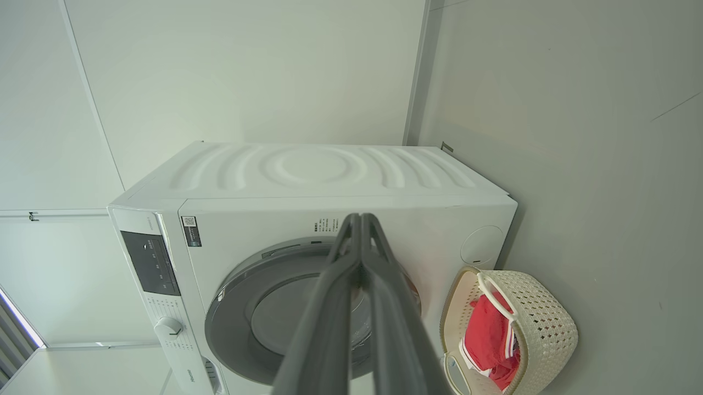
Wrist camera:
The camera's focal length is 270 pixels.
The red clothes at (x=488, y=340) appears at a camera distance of 511 millimeters.
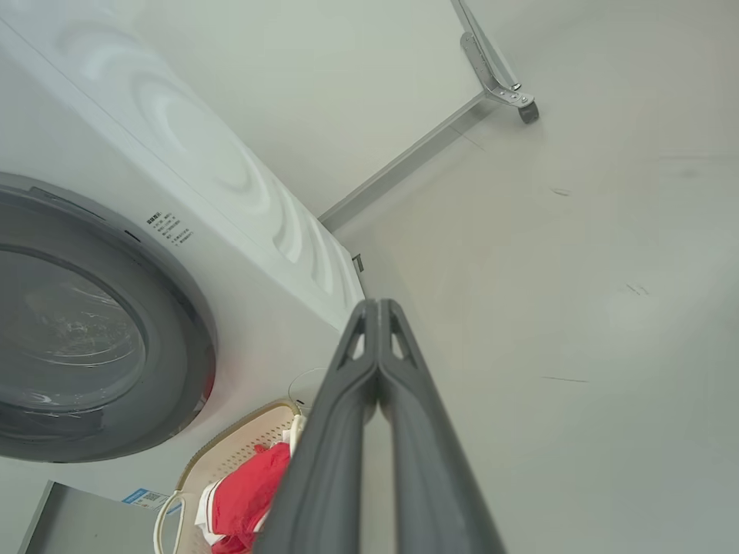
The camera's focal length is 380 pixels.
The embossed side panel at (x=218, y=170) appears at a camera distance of 623 millimeters.
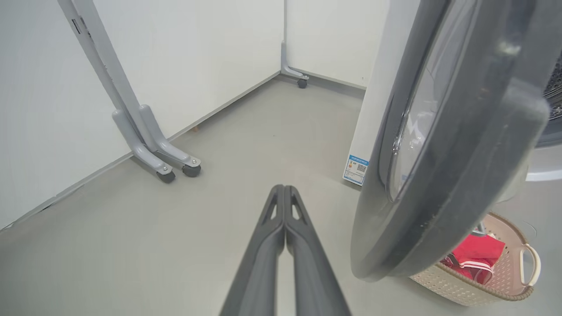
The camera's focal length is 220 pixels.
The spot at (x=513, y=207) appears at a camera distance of 522 millimeters.
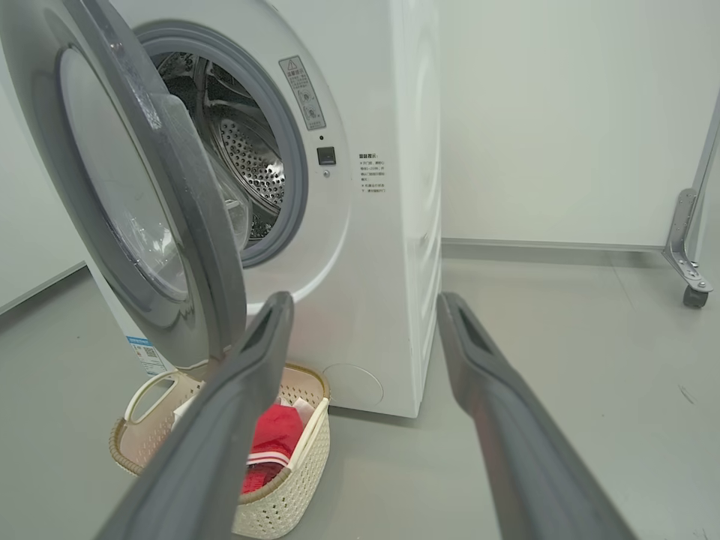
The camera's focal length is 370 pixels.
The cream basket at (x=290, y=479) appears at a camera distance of 440 millimeters.
